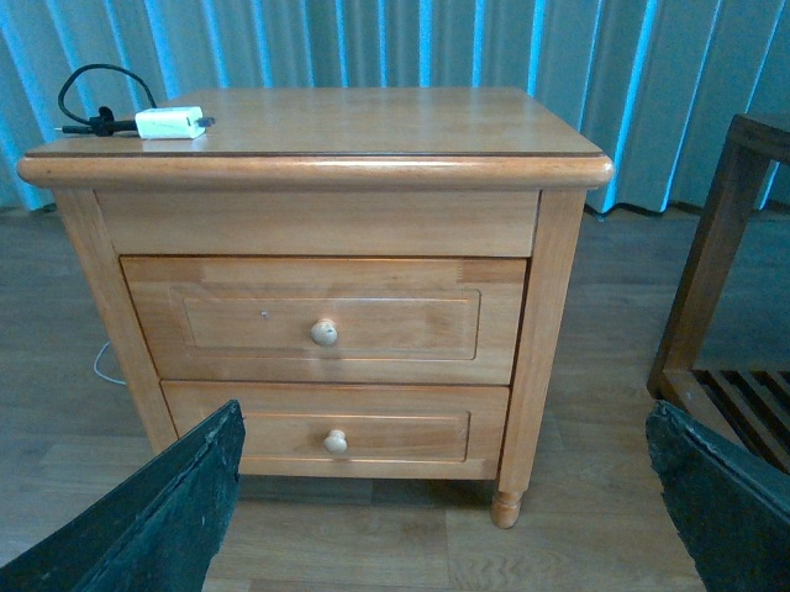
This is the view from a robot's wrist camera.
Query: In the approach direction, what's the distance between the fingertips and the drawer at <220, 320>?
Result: Roughly 32.7 cm.
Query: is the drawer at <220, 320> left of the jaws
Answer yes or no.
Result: yes
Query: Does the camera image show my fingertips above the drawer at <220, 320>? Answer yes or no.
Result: No.
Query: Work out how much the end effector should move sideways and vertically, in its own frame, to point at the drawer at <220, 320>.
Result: Left 18.0 cm; down 18.4 cm.
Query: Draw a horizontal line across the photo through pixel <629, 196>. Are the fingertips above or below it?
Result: Below.
